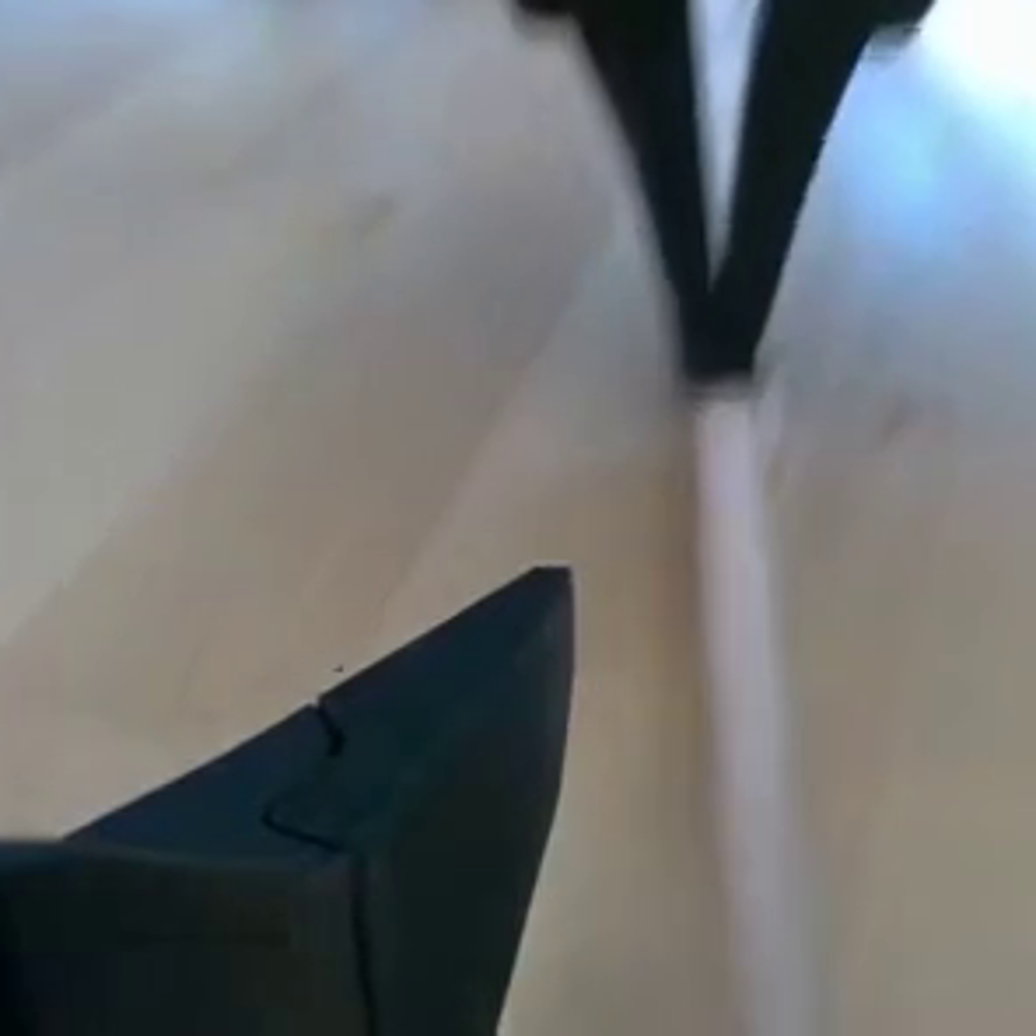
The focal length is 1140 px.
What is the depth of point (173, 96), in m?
0.32
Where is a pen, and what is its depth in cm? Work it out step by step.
Location: (736, 691)
Opposite edges: (708, 715), (791, 706)
Size in pixels = sqrt((791 - 708)**2 + (715 - 706)**2) = 83 px
Real size ~ 1.1 cm
Distance = focal length * real size / size in pixels = 1140 * 1.1 / 83 = 15.1 cm
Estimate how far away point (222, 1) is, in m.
0.38
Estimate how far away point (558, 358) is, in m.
0.22
